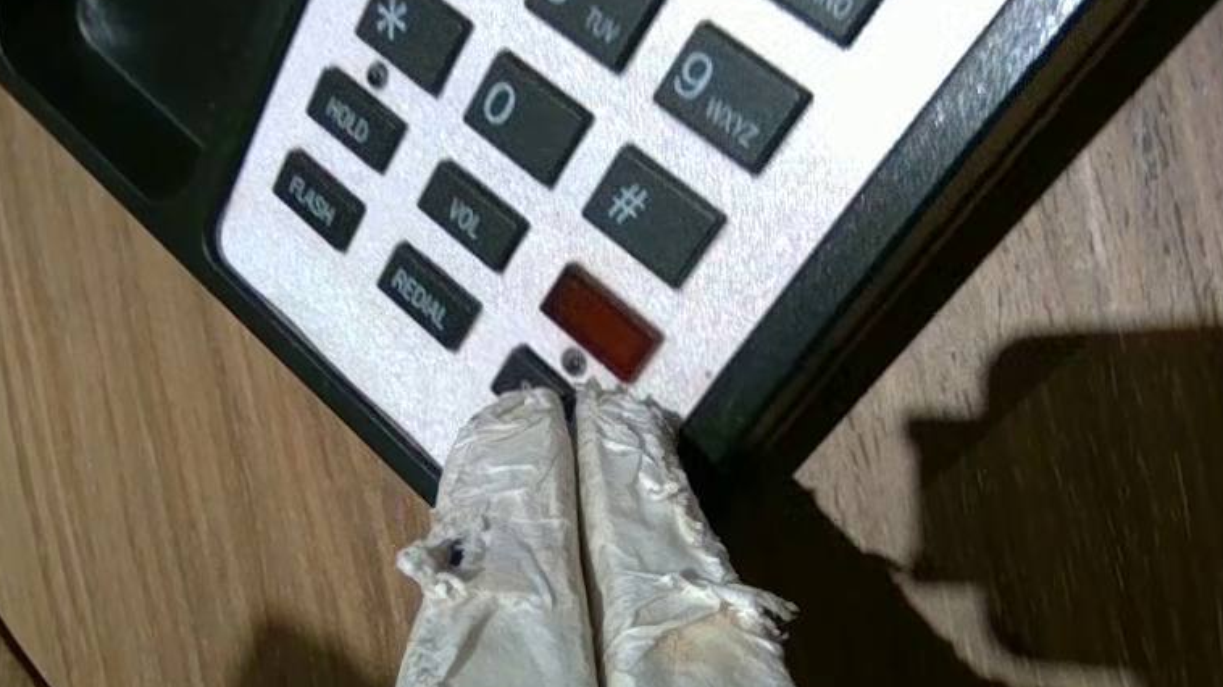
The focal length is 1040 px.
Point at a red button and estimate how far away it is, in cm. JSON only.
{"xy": [591, 315], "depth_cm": 12.9}
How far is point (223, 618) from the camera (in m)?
0.211
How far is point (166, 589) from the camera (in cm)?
21.7
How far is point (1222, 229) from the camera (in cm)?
12.3
